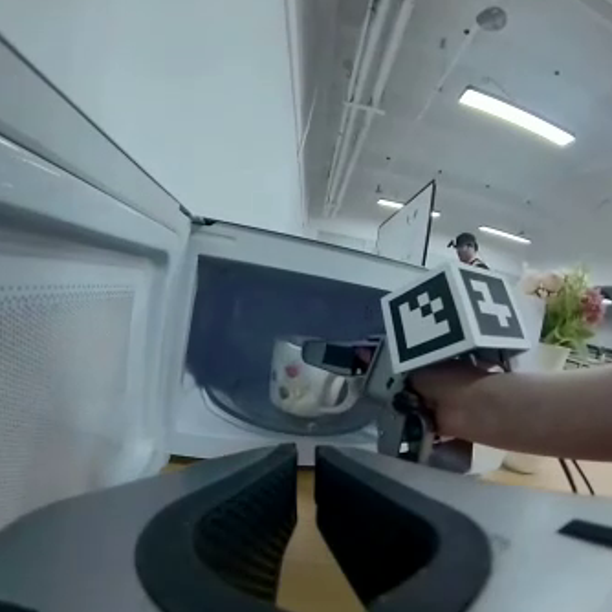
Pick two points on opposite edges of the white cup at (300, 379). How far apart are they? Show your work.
True span ≈ 11.3 cm
Edges: (271, 361), (348, 410)
Span in pixels = √((348 - 271)² + (410 - 361)²) = 91 px
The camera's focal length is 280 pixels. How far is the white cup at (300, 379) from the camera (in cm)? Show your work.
Depth = focal length × true span / span in pixels = 280 × 11.3 / 91 = 34.8 cm
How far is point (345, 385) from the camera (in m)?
0.318
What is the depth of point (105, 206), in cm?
9.7
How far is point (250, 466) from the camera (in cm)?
8.6
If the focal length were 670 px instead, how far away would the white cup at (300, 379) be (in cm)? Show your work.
Depth = focal length × true span / span in pixels = 670 × 11.3 / 91 = 83.2 cm
